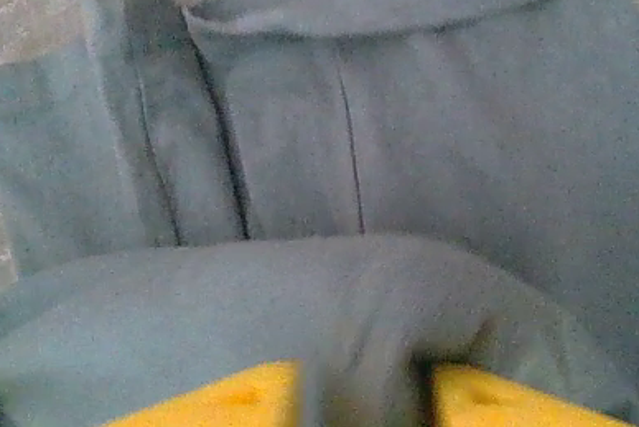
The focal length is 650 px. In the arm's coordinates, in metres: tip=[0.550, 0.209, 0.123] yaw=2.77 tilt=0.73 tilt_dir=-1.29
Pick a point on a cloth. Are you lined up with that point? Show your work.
Cloth: pixel (442, 73)
Where the gripper would land if lowered vertically: (368, 393)
Offset right in the picture ≈ -0.026 m, after correcting for the viewing angle (in raw pixels, the point is right of the landing spot)
Offset up in the picture ≈ 0.069 m
Picture right, in the arm's axes = (cos(yaw), sin(yaw)) = (cos(2.77), sin(2.77)) = (-0.932, 0.363)
Picture up, in the arm's axes = (-sin(yaw), cos(yaw)) = (-0.363, -0.932)
Move = offset right * picture right + offset up * picture up = -0.026 * (-0.932, 0.363) + 0.069 * (-0.363, -0.932) = (-0.001, -0.074) m
Goal = tip + move = (0.550, 0.209) + (-0.001, -0.074) = (0.549, 0.135) m
Distance to move = sqrt((-0.001)^2 + (-0.074)^2) = 0.074 m
Lined up (within 0.02 m)? 0.074 >= 0.02, so no
